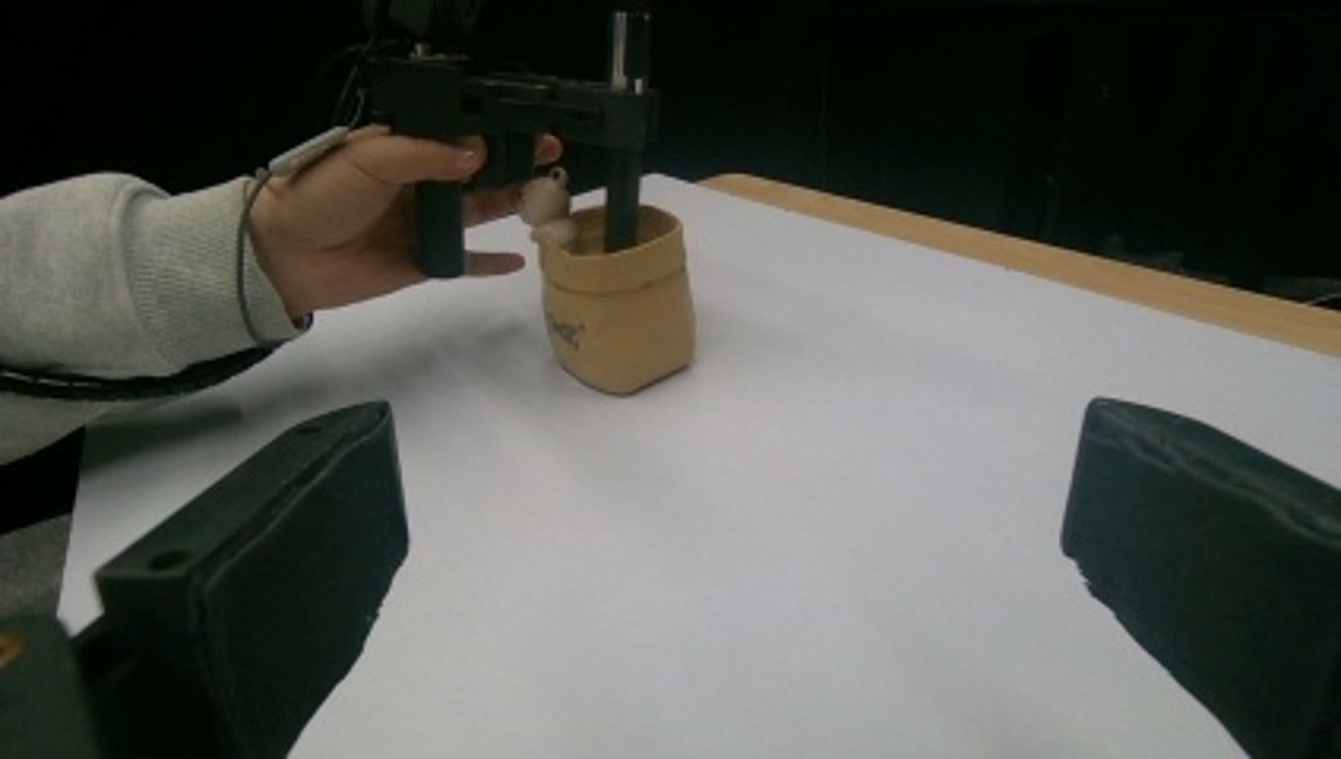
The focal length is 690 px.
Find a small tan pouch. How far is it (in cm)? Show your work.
Position in the image: (618, 292)
Edge pixels: (544, 310), (688, 289)
Size in pixels = sqrt((688 - 544)^2 + (310 - 289)^2) = 146 px
Physical size: about 7.5 cm
Distance = focal length * physical size / size in pixels = 690 * 7.5 / 146 = 35.4 cm
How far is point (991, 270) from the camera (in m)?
0.438
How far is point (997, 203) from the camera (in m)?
1.541
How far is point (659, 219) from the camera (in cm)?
36.2
